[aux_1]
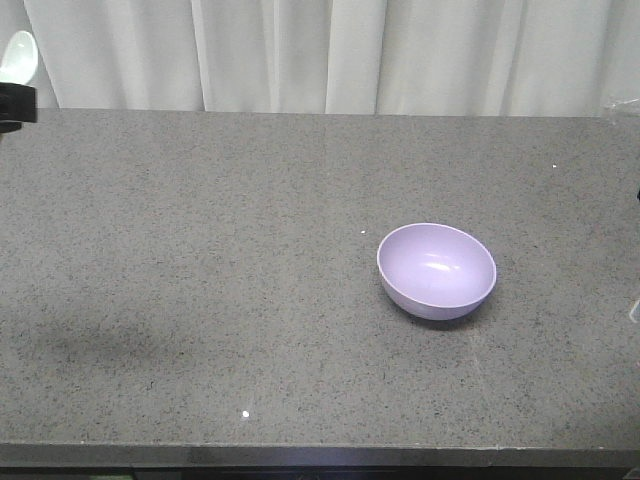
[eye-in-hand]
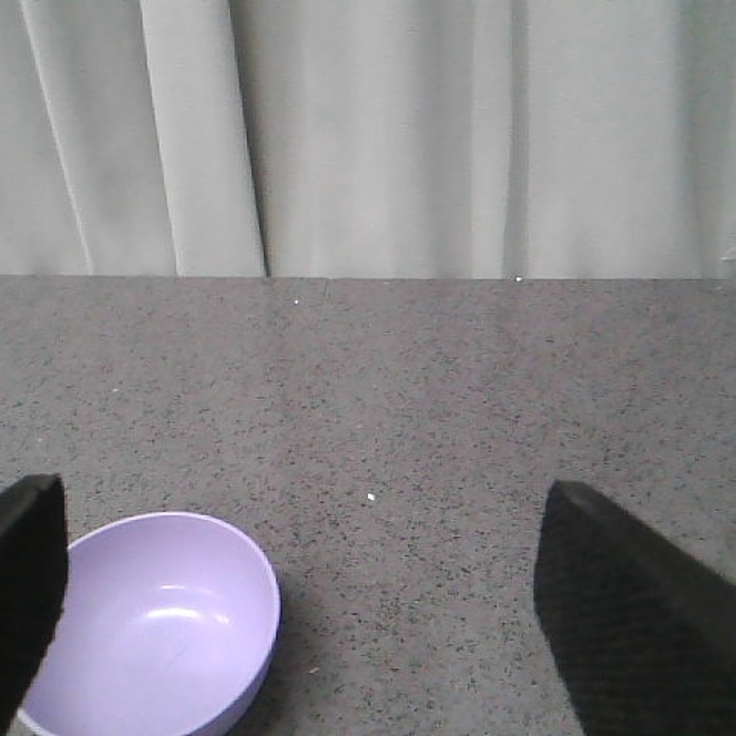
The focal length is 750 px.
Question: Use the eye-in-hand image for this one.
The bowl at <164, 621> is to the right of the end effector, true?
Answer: Nope

